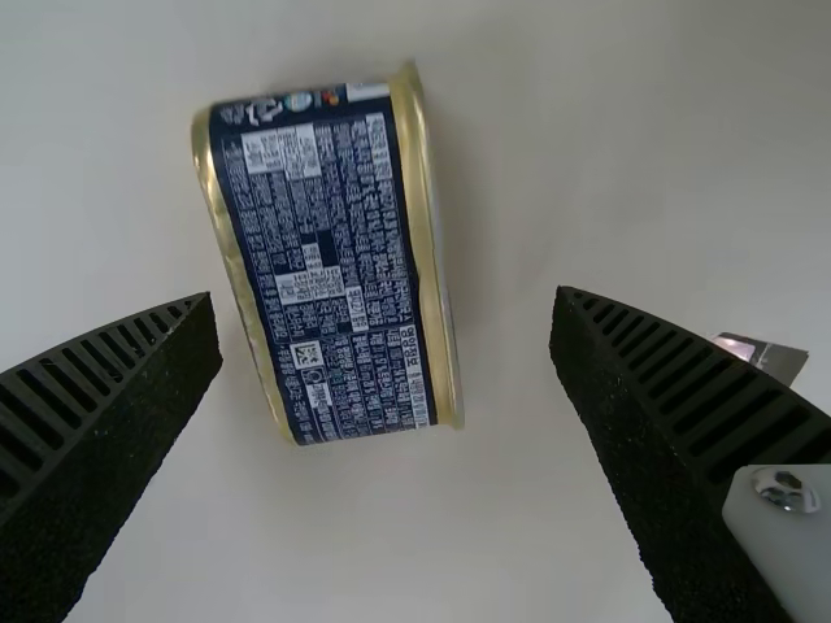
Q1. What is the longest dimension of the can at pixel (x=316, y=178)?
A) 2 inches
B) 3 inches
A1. B) 3 inches

